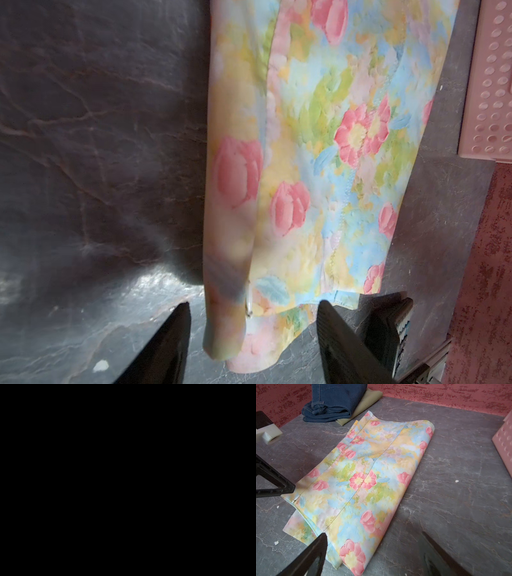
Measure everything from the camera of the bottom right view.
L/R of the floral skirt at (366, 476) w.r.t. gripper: Left
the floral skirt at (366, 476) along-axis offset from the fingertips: 16.4 cm
